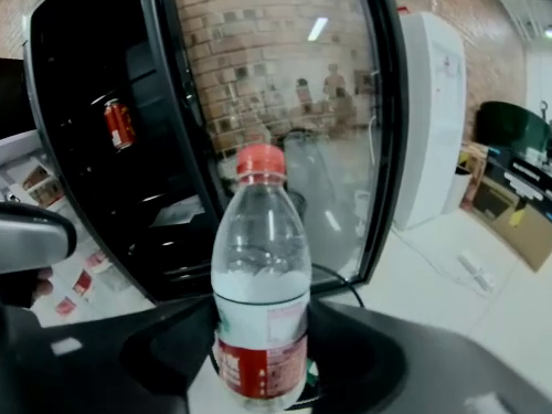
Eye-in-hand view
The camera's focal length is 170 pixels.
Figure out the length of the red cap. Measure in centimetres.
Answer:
about 3 centimetres
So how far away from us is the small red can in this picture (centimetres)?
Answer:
about 27 centimetres
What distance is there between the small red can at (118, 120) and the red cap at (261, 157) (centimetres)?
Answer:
about 41 centimetres
